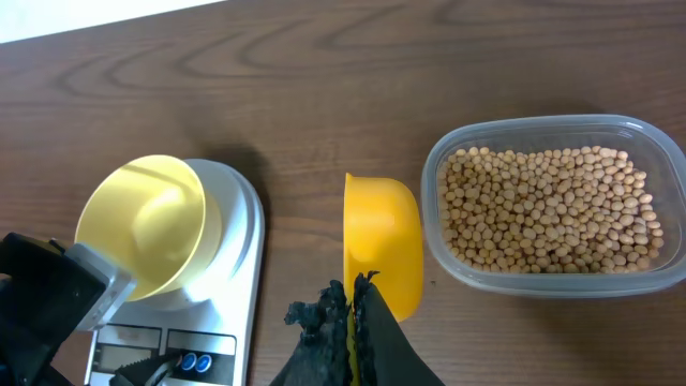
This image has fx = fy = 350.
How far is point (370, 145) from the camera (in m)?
0.349
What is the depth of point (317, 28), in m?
0.423
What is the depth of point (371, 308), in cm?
7.6
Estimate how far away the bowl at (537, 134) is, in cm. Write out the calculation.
Real size ≈ 12.3 cm
Edges: (553, 116), (553, 296)
Size in the image = 296 - 116 = 180 px
Depth = focal length * real size / size in the image = 350 * 12.3 / 180 = 23.9 cm
